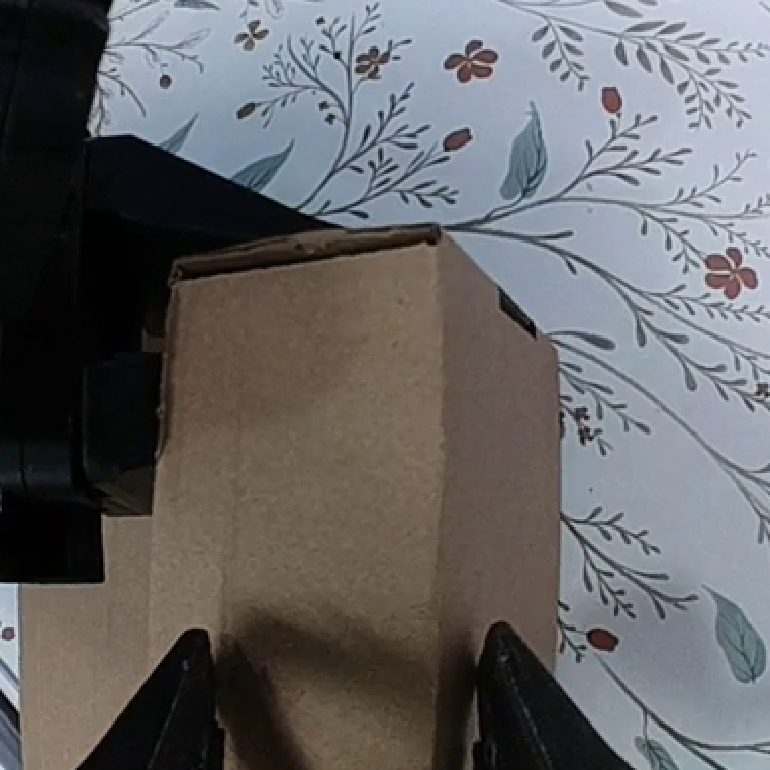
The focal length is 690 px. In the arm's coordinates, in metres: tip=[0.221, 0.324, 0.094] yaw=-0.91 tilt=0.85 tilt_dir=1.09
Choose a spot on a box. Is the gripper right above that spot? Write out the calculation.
Box: at (358, 484)
Where the gripper would land: (344, 657)
Offset right in the picture ≈ 0.005 m
Offset up in the picture ≈ 0.026 m
Picture right, in the arm's axes = (cos(yaw), sin(yaw)) = (cos(-0.91), sin(-0.91)) = (0.614, -0.790)
Picture up, in the arm's axes = (-sin(yaw), cos(yaw)) = (0.790, 0.614)
Move = offset right · picture right + offset up · picture up = 0.005 · (0.614, -0.790) + 0.026 · (0.790, 0.614) = (0.024, 0.012) m
Goal = tip + move = (0.221, 0.324) + (0.024, 0.012) = (0.245, 0.336) m
Distance to move = √(0.024² + 0.012²) = 0.027 m
Lined up (within 0.02 m)? 0.027 ≥ 0.02, so no
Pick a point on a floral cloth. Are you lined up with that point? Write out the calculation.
Floral cloth: at (663, 59)
Where the gripper would land: (344, 657)
Offset right in the picture ≈ 0.070 m
Offset up in the picture ≈ 0.147 m
Picture right, in the arm's axes = (cos(yaw), sin(yaw)) = (cos(-0.91), sin(-0.91)) = (0.614, -0.790)
Picture up, in the arm's axes = (-sin(yaw), cos(yaw)) = (0.790, 0.614)
Move = offset right · picture right + offset up · picture up = 0.070 · (0.614, -0.790) + 0.147 · (0.790, 0.614) = (0.159, 0.035) m
Goal = tip + move = (0.221, 0.324) + (0.159, 0.035) = (0.380, 0.359) m
Distance to move = √(0.159² + 0.035²) = 0.163 m
Lined up (within 0.02 m)? 0.163 ≥ 0.02, so no
